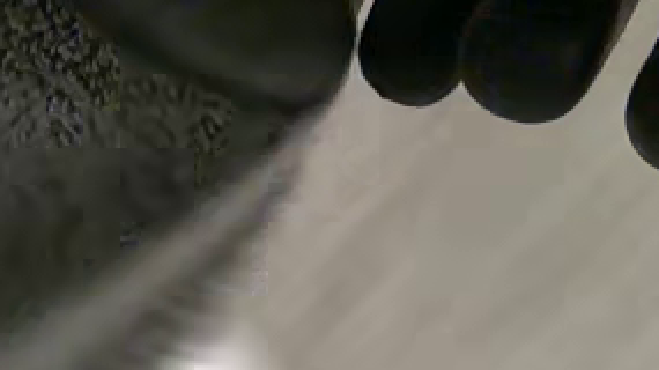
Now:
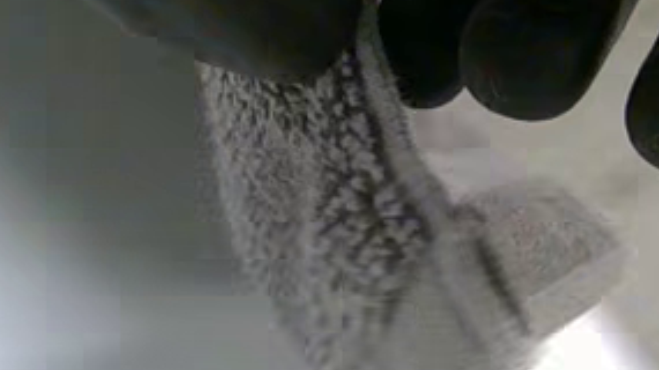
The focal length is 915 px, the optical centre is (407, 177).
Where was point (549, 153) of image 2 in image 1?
out of view
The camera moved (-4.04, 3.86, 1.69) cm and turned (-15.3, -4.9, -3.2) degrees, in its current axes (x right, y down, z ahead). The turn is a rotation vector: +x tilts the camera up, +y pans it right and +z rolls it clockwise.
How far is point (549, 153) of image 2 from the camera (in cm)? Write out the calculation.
In image 1: out of view, so can't triangulate
Estimated depth: about 65.3 cm
